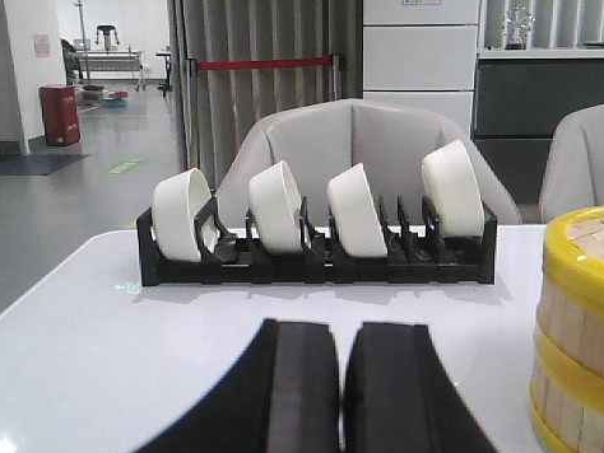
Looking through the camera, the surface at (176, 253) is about 28.3 inches away.
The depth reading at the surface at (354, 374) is 4.4 inches.
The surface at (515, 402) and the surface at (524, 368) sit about 2.2 inches from each other.
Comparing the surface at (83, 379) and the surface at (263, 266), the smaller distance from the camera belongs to the surface at (83, 379).
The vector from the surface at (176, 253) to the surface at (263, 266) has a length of 3.9 inches.
